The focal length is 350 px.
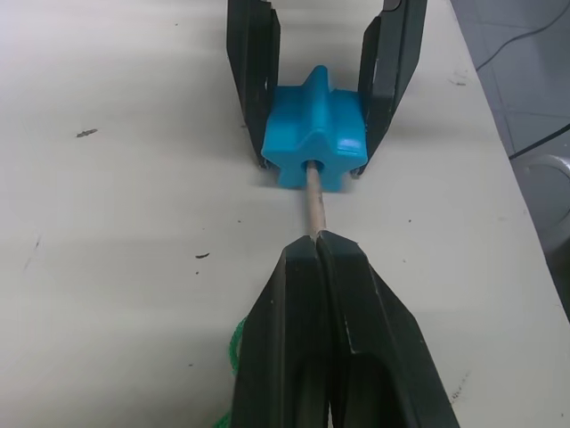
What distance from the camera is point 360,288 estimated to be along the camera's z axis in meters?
0.07

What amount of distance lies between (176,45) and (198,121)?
4.6cm

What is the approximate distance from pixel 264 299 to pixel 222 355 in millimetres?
40

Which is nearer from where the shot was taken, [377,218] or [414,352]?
[414,352]

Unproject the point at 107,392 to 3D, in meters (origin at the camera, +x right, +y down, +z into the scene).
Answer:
(-0.049, 0.049, 0.096)

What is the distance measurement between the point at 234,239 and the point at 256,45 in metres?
0.06

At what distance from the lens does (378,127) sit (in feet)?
0.39

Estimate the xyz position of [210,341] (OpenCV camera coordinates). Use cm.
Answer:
(-2.2, 3.8, 10.4)

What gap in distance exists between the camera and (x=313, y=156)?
11.4 cm

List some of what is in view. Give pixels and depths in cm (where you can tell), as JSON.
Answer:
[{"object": "blue block", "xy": [313, 127], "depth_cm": 10.7}, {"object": "lace", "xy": [313, 199]}]

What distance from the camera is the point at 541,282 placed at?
12.0 cm

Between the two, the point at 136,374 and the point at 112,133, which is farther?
the point at 112,133

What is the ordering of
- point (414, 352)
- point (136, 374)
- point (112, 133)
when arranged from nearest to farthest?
point (414, 352), point (136, 374), point (112, 133)

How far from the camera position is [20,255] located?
0.11 meters

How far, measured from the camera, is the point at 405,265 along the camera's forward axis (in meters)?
0.12

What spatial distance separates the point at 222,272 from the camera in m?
0.11

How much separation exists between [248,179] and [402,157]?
2.41 inches

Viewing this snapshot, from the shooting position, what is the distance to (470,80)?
6.52 inches
